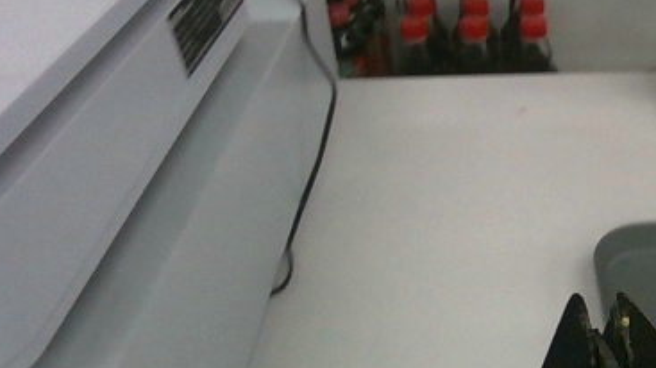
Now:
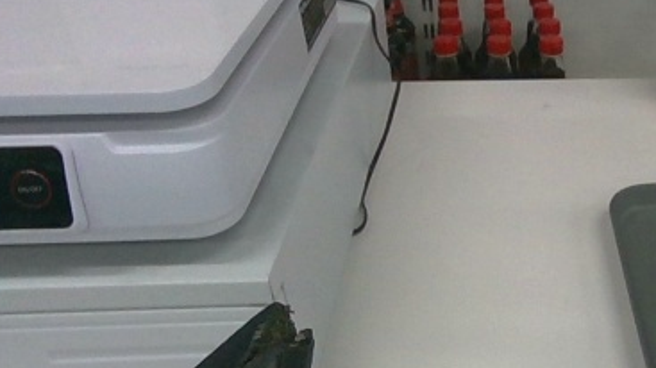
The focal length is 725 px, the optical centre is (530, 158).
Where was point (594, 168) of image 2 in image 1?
[577, 194]
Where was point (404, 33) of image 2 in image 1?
[372, 9]
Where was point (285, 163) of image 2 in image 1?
[142, 242]
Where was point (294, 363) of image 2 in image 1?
on the gripper
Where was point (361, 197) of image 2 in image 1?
[287, 241]
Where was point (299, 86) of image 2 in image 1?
[171, 128]
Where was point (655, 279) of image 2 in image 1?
hidden
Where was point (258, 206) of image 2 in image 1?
[86, 319]
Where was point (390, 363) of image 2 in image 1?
out of view
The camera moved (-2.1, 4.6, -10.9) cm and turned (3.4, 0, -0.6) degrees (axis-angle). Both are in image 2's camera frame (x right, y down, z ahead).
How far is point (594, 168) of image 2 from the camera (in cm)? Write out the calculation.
Match in image 1: (577, 194)
Lens distortion: small
Without the rotation = (577, 194) rotated by (-3.4, 0, 0.6) degrees = (577, 238)
Parallax in y = 238 - 168 = 70 px
Pixels from centre = 238 - 158 = 80 px
Depth = (focal length * move down - pixels from centre * move ahead) / parallax = (725 * 4.6 - 80 * (-10.9)) / 70 = (3335 - (-872)) / 70 = 4207 / 70 = 60.1 cm
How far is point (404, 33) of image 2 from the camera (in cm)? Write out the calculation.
Match in image 1: (372, 9)
Lens distortion: small
Without the rotation = (372, 9) rotated by (-3.4, 0, 0.6) degrees = (375, 52)
Parallax in x = 375 - 404 = -29 px
Pixels from centre = 375 - 530 = -155 px
Depth = (focal length * move right - pixels from centre * move ahead) / parallax = (725 * (-2.1) - (-155) * (-10.9)) / (-29) = (-1522.5 - 1689.5) / (-29) = -3212 / (-29) = 110.8 cm
